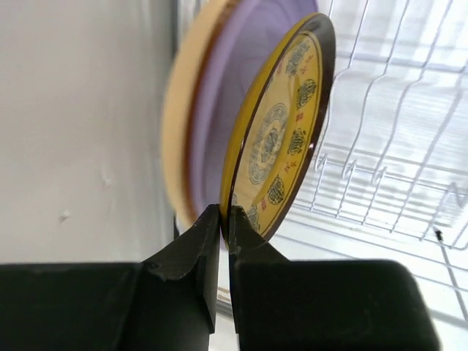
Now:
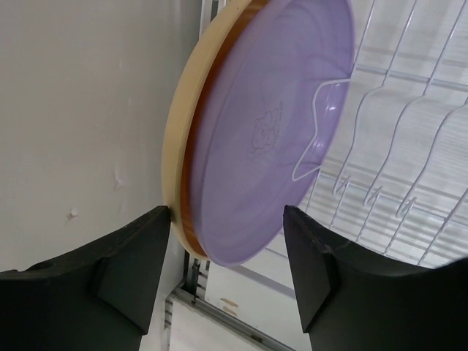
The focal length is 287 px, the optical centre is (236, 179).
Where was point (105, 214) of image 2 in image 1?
[96, 214]
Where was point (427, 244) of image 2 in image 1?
[399, 209]
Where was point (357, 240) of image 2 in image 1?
[337, 213]
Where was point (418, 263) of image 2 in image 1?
[392, 228]
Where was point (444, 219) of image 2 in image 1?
[411, 184]
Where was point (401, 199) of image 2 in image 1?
[373, 170]
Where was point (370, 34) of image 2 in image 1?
[333, 21]
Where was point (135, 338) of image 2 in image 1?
on the gripper
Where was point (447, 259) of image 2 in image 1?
[417, 221]
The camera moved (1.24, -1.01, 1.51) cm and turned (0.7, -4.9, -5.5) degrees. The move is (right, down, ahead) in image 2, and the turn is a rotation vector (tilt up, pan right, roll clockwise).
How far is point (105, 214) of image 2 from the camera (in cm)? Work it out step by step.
Same point in image 1: (96, 214)
Lens distortion: small
With the camera's turn undone = (96, 214) rotated by (-0.7, 4.9, 5.5) degrees = (122, 204)
Parallax in x = 122 - 105 = 17 px
Pixels from centre = 122 - 236 = -114 px
Depth = (focal length * move right - pixels from centre * move ahead) / parallax = (287 * 1.24 - (-114) * 1.51) / 17 = (355.88 - (-172.14)) / 17 = 528.02 / 17 = 31.1 cm
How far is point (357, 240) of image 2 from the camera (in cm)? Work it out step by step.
Same point in image 1: (337, 213)
Lens distortion: small
With the camera's turn undone = (337, 213) rotated by (-0.7, 4.9, 5.5) degrees = (362, 229)
Parallax in y = 229 - 240 = -11 px
Pixels from centre = 229 - 179 = 50 px
Depth = (focal length * move down - pixels from centre * move ahead) / parallax = (287 * (-1.01) - 50 * 1.51) / (-11) = (-289.87 - 75.5) / (-11) = -365.37 / (-11) = 33.2 cm
